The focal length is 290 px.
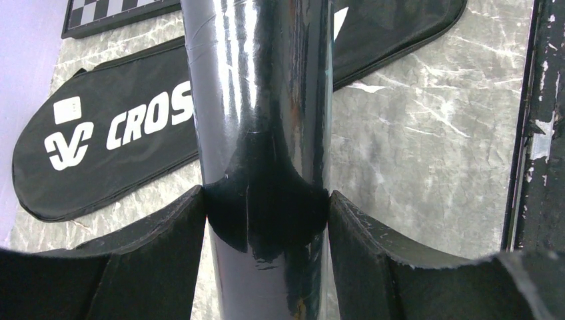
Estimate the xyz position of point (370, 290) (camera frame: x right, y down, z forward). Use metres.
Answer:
(0.025, 0.036, 0.079)

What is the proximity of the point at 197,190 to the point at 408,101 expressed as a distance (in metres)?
0.205

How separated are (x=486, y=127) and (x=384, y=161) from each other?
82 mm

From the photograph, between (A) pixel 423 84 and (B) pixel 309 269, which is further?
(A) pixel 423 84

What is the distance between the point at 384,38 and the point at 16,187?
60.5 cm

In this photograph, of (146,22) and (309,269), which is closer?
(309,269)

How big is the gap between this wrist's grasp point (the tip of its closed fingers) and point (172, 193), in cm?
24.9

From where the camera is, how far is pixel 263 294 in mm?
134

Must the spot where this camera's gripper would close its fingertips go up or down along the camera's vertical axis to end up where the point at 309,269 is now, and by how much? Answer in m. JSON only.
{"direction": "down", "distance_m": 0.035}

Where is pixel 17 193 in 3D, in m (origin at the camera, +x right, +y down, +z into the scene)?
(-0.443, 0.053, 0.477)

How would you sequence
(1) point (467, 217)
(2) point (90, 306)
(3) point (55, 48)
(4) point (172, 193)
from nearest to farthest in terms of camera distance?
(2) point (90, 306)
(1) point (467, 217)
(4) point (172, 193)
(3) point (55, 48)

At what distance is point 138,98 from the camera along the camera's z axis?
1.332 ft

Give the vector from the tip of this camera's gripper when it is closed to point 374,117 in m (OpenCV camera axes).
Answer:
(0.092, -0.059, 0.117)

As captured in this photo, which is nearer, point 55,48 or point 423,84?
point 423,84

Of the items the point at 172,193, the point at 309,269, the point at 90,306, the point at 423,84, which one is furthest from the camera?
the point at 172,193

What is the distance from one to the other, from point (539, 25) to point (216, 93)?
10.34 inches

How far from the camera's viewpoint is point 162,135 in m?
0.374

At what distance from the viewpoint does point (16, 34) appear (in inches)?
19.20

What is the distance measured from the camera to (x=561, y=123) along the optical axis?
0.676 feet

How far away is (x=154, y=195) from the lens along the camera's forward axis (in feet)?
1.220

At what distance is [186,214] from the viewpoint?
0.110m

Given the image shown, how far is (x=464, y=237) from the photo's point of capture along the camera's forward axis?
8.73 inches

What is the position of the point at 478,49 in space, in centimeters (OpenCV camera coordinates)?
(16.4, -9.3, 23.7)

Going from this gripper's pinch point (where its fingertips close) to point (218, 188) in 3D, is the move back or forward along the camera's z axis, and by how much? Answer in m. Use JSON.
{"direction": "back", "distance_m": 0.024}

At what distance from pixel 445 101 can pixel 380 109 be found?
0.175 ft

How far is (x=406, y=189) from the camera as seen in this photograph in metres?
0.245
